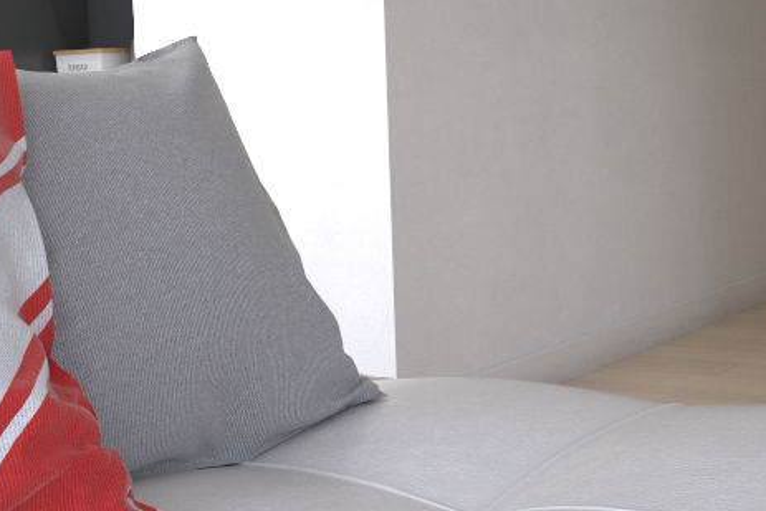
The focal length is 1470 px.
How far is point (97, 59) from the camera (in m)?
6.75
